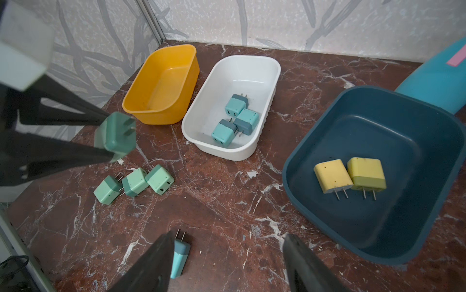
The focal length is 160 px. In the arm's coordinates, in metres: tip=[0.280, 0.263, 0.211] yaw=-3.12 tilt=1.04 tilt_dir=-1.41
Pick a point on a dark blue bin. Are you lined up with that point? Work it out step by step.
Dark blue bin: at (377, 124)
Going straight down, the gripper lands at: (258, 251)
Gap right in the image ≈ 0.244 m
Gap up in the image ≈ 0.194 m
Image right, in the arm's axes = (cos(yaw), sin(yaw)) = (cos(-3.12), sin(-3.12)) = (-1.000, -0.022)
Image up, in the arm's axes = (-sin(yaw), cos(yaw)) = (0.022, -1.000)
Move = gap right × image right + gap up × image up = 0.244 × (-1.000, -0.022) + 0.194 × (0.022, -1.000) = (-0.240, -0.199) m
Goal = tip + move = (0.280, 0.263) + (-0.240, -0.199) = (0.040, 0.064) m
Distance to move = √((-0.240)² + (-0.199)²) = 0.312 m
Lined up (within 0.02 m)? 0.312 ≥ 0.02, so no
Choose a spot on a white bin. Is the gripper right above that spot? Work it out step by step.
White bin: at (248, 75)
Going straight down, the gripper lands at: (258, 251)
Gap right in the image ≈ 0.011 m (as if seen from straight overhead; perspective puts the point's pixel left of the landing spot)
Gap up in the image ≈ 0.374 m
Image right, in the arm's axes = (cos(yaw), sin(yaw)) = (cos(-3.12), sin(-3.12)) = (-1.000, -0.022)
Image up, in the arm's axes = (-sin(yaw), cos(yaw)) = (0.022, -1.000)
Move = gap right × image right + gap up × image up = 0.011 × (-1.000, -0.022) + 0.374 × (0.022, -1.000) = (-0.003, -0.374) m
Goal = tip + move = (0.280, 0.263) + (-0.003, -0.374) = (0.277, -0.111) m
Distance to move = √((-0.003)² + (-0.374)²) = 0.374 m
Lined up (within 0.02 m)? 0.374 ≥ 0.02, so no
